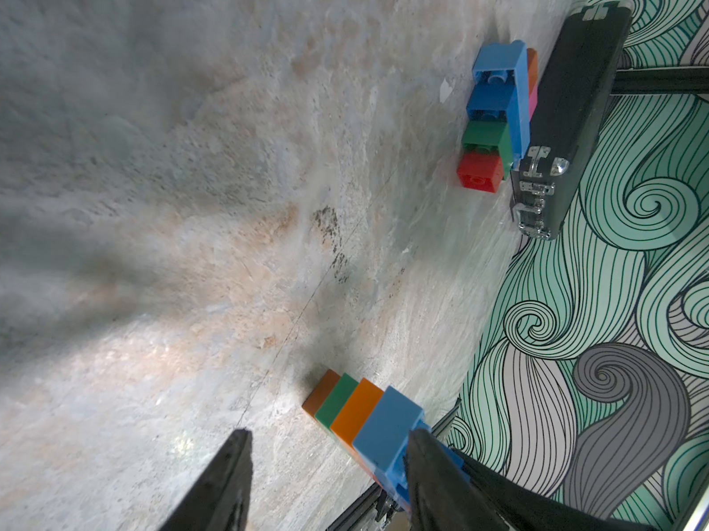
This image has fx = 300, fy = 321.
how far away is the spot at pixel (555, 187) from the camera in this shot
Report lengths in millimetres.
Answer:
432 mm
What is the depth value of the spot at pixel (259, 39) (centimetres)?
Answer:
10.6 cm
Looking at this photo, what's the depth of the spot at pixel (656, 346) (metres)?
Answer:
0.635 m
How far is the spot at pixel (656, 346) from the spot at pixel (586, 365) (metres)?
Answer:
0.117 m
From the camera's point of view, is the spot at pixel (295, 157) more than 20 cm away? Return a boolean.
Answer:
false
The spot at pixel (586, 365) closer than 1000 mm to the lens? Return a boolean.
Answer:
true
